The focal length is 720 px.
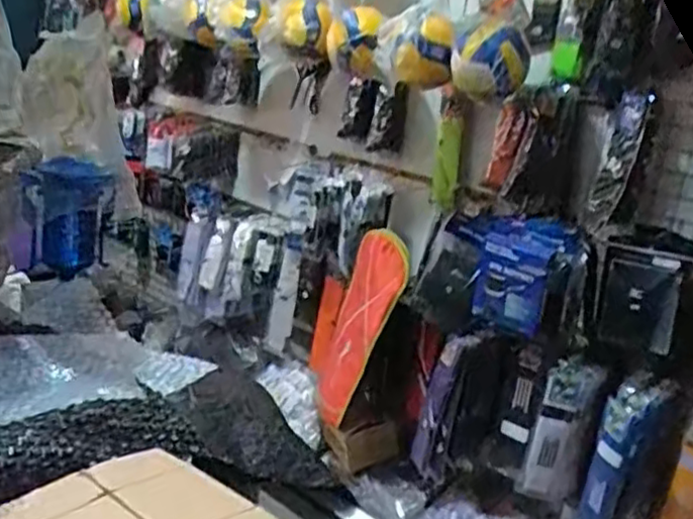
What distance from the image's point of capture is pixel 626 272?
1683 mm

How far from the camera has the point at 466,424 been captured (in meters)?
1.97

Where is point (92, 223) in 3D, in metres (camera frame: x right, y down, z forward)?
(-0.301, -0.042, 0.856)

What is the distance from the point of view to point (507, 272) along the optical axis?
1784mm

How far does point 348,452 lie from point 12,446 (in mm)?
1720

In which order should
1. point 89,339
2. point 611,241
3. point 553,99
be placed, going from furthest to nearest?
point 553,99 → point 611,241 → point 89,339

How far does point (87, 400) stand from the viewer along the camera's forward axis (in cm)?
63.3

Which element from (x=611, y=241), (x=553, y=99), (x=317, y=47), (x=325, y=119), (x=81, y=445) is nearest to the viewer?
(x=81, y=445)

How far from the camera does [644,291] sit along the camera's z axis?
167.2 centimetres

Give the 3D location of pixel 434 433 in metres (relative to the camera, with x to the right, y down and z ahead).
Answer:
(0.244, 0.481, 1.990)

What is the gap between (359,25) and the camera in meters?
2.17

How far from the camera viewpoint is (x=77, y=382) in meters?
0.67

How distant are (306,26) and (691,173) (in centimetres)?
115.6

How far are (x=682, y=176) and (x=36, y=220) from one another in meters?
1.49

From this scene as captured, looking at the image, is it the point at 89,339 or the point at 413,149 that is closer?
the point at 89,339

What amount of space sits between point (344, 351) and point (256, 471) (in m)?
1.54

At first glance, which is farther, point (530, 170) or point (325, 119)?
point (325, 119)

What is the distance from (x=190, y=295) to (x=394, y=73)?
1.22 meters

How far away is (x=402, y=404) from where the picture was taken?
2.12 metres

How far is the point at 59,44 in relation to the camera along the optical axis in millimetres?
748

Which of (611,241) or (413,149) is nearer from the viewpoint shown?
(611,241)

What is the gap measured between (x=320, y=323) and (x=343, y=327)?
170 millimetres

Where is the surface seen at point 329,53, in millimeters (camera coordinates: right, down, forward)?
(-52, -640, 2238)
